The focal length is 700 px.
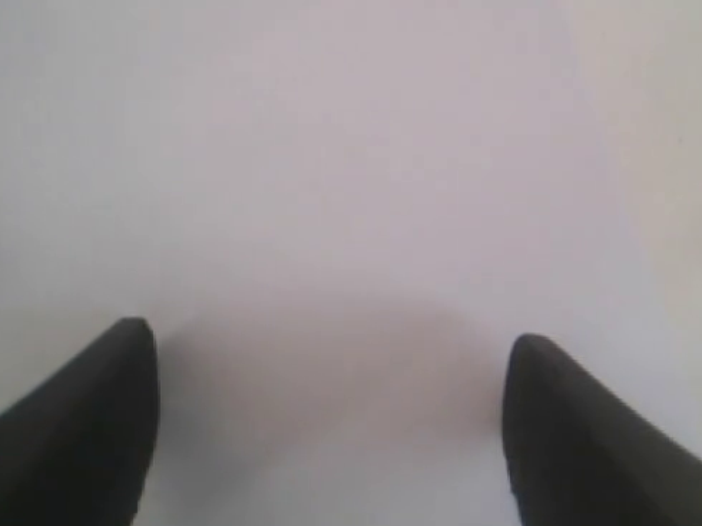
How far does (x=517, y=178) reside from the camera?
0.452ft

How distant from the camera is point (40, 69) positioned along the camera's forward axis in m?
0.134

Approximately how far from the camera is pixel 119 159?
0.438ft

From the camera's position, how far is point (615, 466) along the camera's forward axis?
0.085m

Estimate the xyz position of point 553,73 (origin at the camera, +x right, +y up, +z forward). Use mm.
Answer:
(40, 38, 140)

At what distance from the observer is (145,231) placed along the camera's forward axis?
133 mm

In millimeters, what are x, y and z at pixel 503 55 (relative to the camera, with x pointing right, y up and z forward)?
(30, 42, 140)

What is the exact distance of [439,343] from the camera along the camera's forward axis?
0.439 ft

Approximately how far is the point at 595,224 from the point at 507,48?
0.039 m

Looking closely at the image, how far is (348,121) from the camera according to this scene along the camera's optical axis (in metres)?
0.137

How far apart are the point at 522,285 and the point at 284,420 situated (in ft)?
0.168

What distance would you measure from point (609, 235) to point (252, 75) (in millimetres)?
76

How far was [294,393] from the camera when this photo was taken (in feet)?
0.432

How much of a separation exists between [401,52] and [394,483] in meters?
0.082

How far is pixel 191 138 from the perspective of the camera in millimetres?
135

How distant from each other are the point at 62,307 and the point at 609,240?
10.4 centimetres

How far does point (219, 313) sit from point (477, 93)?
0.066 meters

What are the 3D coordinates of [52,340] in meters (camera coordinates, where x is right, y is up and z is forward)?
(-0.054, -0.014, 0.130)
